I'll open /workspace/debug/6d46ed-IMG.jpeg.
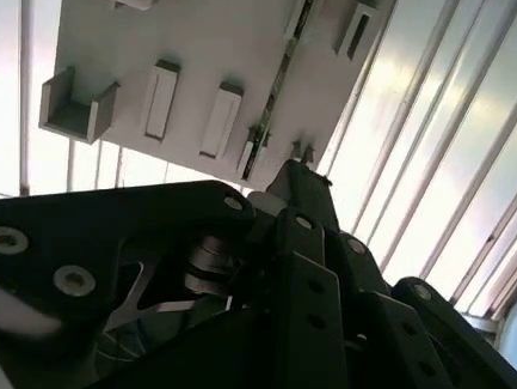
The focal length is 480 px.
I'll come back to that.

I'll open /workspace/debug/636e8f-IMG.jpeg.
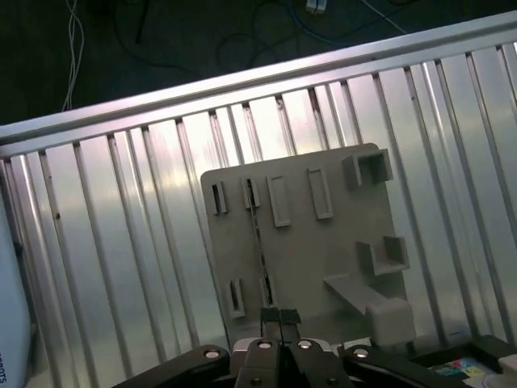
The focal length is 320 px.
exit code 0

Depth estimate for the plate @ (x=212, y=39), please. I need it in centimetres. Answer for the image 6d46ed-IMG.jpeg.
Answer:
32.8 centimeters
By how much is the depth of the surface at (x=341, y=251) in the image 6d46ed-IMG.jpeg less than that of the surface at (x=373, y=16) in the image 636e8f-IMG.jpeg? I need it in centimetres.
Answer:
111.4 centimeters
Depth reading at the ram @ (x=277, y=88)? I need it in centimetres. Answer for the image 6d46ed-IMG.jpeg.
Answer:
34.1 centimeters
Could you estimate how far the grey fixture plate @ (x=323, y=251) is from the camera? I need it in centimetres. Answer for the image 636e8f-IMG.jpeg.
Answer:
36.0 centimeters
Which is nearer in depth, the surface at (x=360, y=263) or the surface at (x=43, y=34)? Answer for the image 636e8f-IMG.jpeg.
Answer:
the surface at (x=360, y=263)
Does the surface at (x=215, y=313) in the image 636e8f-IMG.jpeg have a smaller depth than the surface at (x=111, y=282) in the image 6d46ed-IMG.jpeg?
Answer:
no
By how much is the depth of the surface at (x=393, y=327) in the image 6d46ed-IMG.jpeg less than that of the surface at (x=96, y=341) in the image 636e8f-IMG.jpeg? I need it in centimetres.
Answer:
26.2 centimeters
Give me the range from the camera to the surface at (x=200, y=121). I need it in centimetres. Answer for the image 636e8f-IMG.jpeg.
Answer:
37.0 centimeters
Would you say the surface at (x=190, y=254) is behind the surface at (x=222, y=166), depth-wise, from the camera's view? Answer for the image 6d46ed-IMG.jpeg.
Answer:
no
